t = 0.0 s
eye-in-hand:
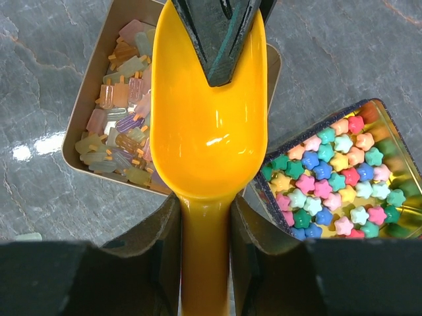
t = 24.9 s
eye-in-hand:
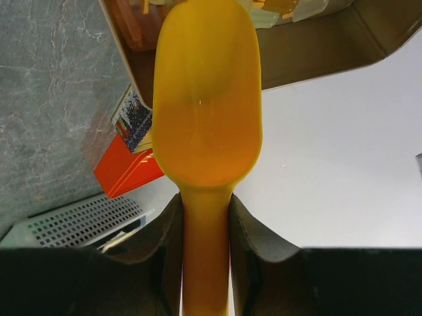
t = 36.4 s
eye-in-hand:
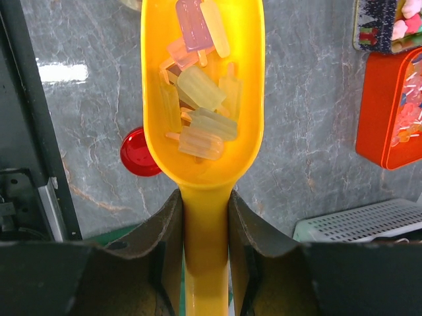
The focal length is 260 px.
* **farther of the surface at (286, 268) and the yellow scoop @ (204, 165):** the yellow scoop @ (204, 165)
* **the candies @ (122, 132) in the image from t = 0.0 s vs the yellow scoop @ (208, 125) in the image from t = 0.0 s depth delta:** 0.147 metres
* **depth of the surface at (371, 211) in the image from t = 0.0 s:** 0.327 metres
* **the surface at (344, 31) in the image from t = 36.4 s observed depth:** 0.332 metres
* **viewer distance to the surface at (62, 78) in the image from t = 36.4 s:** 0.257 metres
